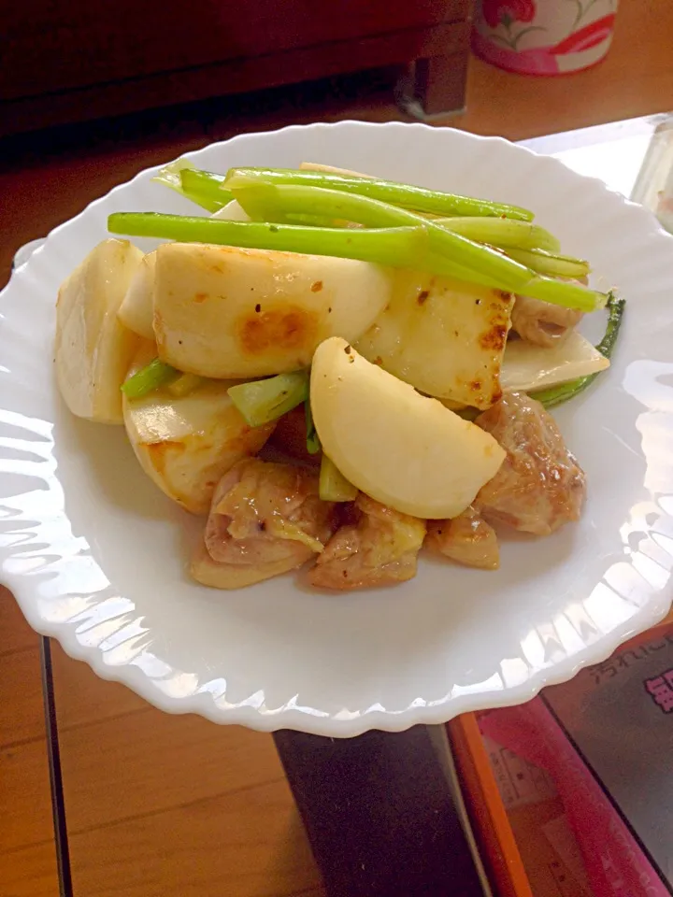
**How far do you reckon pixel 54,394 is from the table leg located at 436,86?**
roughly 13.5 inches

**Quick sanity check: the chopped green stem located at 279,237 more than 20 inches out from the camera? (Y/N)**
N

**the chicken piece located at 264,523 further from lens than the table leg located at 436,86
(Y/N)**
N

**How far is the stir-fried dish located at 336,371 from where the picture was taken?**
roughly 11.1 inches

**Compute the depth of pixel 417,711 in camera coordinates.**
roughly 10.5 inches

